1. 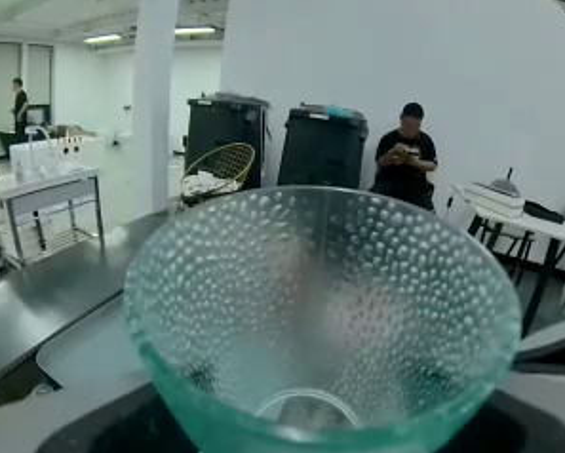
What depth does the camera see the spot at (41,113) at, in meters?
Roughly 5.11 m
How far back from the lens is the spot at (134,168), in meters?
Roughly 2.39 m
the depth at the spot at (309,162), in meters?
Roughly 2.01 m
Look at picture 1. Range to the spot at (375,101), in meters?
Roughly 2.39 m
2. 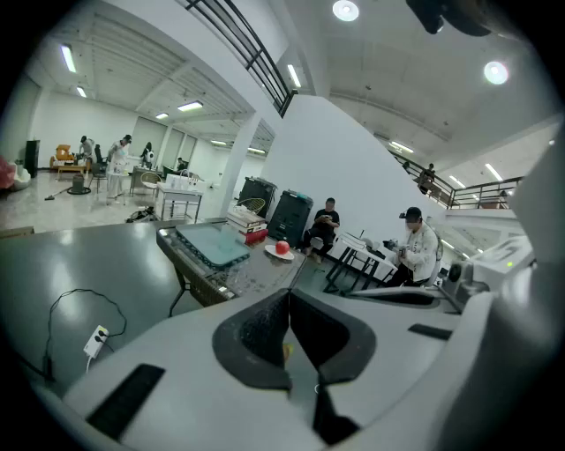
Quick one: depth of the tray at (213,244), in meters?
Roughly 0.58 m
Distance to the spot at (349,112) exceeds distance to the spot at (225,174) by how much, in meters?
Roughly 1.96 m
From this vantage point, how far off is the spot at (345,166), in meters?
Roughly 2.61 m
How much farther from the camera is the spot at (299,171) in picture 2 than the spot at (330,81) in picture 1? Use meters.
0.48 m
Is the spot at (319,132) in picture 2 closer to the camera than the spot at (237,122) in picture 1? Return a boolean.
False
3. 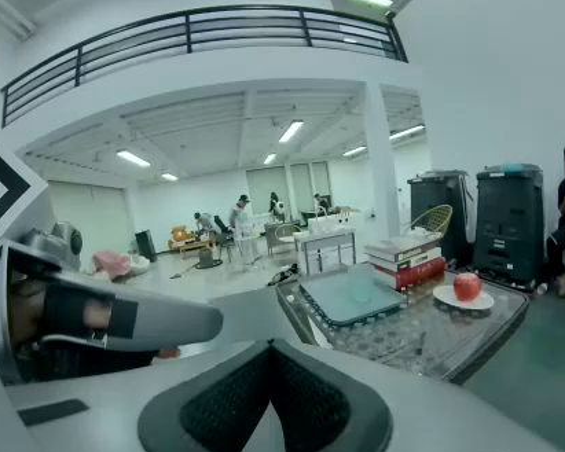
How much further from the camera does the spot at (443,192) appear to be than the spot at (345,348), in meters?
Roughly 1.49 m
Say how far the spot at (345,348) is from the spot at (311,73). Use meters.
Roughly 2.77 m
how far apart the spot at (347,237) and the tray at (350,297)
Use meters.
Roughly 2.04 m
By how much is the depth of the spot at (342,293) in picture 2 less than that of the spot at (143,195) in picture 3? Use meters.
3.48 m
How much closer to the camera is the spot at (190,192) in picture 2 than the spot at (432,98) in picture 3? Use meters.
0.46 m
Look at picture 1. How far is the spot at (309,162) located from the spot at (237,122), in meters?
Roughly 0.66 m
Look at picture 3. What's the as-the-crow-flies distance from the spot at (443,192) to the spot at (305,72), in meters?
Roughly 2.05 m
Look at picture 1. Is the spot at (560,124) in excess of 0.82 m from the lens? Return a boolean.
True
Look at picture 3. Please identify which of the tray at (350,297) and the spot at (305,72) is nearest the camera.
The tray at (350,297)
